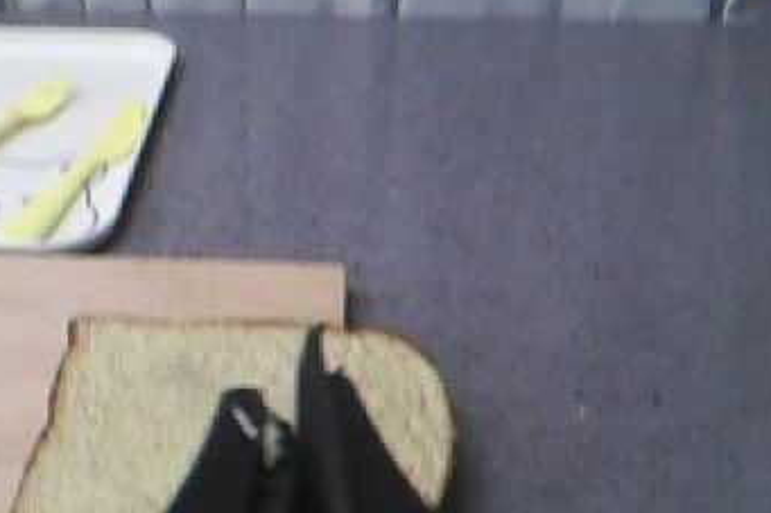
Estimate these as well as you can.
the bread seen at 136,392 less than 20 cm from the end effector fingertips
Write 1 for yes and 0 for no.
0
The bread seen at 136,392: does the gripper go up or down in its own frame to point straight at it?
down
